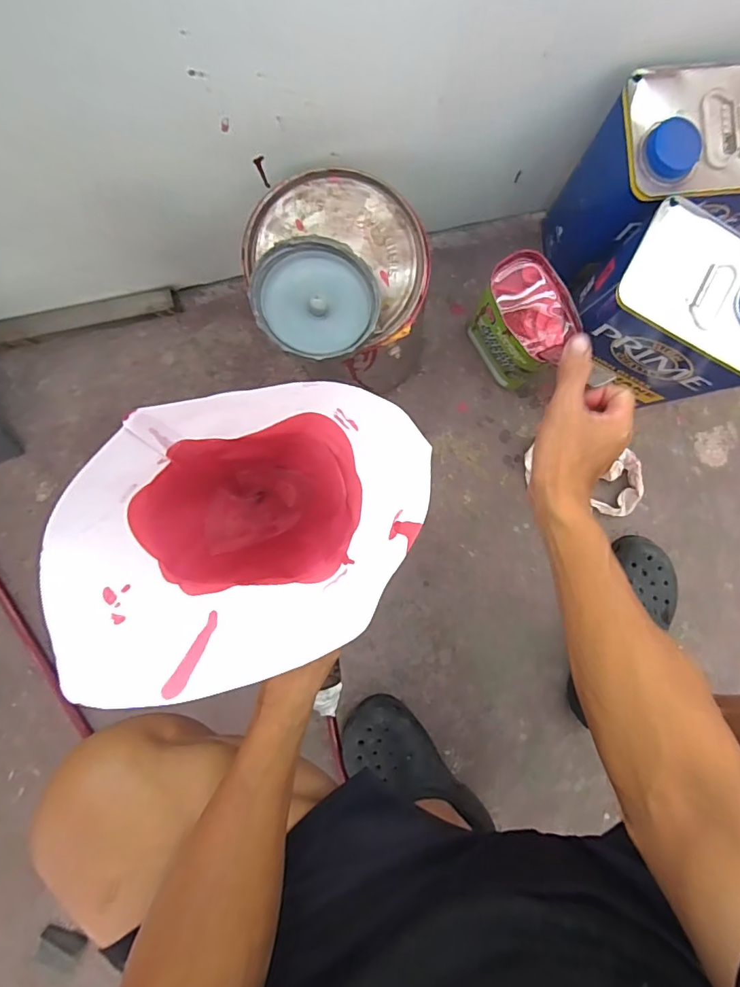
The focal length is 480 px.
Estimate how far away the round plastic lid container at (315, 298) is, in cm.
40.9
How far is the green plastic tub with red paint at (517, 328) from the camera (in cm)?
56.5
